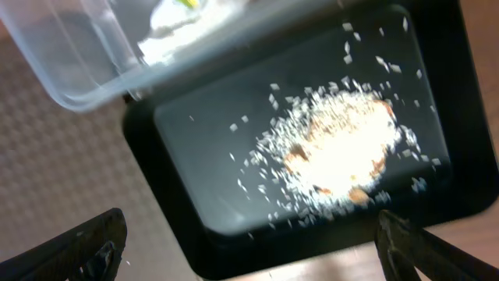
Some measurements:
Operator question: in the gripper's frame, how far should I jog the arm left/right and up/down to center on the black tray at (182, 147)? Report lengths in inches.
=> left by 2.6, down by 1.7
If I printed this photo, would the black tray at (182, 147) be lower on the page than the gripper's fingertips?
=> no
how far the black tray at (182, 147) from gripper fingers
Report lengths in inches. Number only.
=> 7.0
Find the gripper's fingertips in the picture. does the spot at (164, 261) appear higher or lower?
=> lower
